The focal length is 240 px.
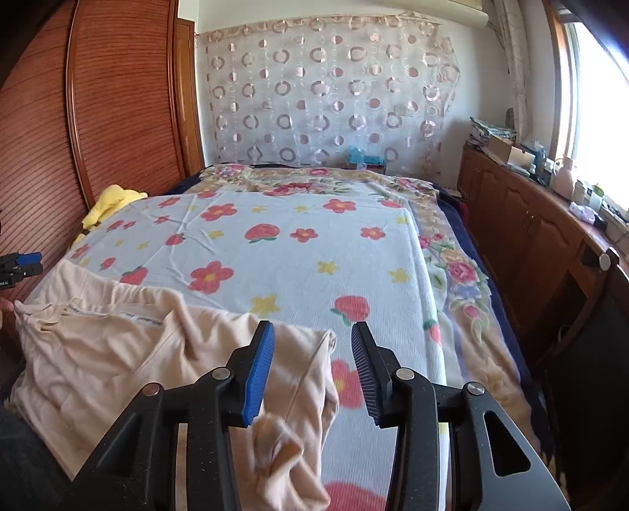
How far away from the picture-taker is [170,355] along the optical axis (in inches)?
5.04

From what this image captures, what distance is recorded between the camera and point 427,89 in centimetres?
136.8

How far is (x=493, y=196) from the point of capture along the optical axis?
3.704 feet

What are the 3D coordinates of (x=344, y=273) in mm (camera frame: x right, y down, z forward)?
(26, 4, 195)

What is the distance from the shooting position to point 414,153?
1.761 meters

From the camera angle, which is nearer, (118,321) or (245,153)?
(118,321)

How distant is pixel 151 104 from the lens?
2.810 feet

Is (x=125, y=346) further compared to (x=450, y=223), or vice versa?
(x=450, y=223)

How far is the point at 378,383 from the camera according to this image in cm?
6.9

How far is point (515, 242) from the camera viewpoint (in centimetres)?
91.5

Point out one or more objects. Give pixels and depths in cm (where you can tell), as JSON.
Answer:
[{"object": "sheer circle-patterned curtain", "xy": [330, 98], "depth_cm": 161.2}, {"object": "brown wooden cabinet", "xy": [523, 228]}]

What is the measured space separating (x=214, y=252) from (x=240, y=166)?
1136mm

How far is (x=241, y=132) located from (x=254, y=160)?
0.779 m

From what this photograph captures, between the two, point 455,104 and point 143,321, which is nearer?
point 143,321

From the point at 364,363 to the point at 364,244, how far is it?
155 mm

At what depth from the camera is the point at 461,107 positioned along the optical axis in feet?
4.567

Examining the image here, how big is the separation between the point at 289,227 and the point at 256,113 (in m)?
2.066

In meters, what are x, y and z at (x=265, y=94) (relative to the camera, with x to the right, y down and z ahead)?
(-0.403, -1.475, 1.648)
